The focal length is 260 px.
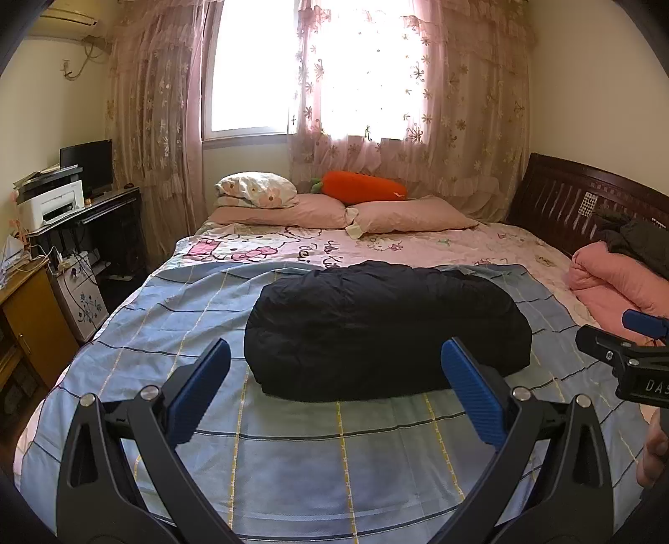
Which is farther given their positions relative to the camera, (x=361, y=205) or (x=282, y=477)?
(x=361, y=205)

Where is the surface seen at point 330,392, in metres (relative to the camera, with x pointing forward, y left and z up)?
(0.365, 0.007, -0.195)

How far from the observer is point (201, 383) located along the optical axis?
0.263 feet

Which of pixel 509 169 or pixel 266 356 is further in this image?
pixel 509 169

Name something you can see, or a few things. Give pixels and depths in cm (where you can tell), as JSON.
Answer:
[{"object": "orange carrot cushion", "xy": [360, 186], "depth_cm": 133.6}, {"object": "printer", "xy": [50, 205]}, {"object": "black puffy garment", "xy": [385, 331], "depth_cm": 39.1}, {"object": "blue checked sheet", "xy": [293, 452], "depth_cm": 29.1}]

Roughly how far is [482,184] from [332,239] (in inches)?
44.11

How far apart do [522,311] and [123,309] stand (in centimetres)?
113.4

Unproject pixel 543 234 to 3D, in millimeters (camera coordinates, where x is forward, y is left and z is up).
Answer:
(1233, -1327, 200)

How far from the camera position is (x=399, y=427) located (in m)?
0.34

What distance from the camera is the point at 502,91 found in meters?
1.13

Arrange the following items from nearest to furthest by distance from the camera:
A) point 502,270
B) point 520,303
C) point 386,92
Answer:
point 520,303 → point 502,270 → point 386,92

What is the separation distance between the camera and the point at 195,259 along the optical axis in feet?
2.70

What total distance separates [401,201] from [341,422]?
1.14 metres

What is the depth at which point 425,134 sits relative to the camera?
4.346 ft

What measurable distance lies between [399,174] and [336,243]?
0.72 m

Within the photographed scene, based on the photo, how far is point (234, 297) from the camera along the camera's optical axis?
2.050 feet

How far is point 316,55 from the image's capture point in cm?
107.2

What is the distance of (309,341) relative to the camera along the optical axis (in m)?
0.40
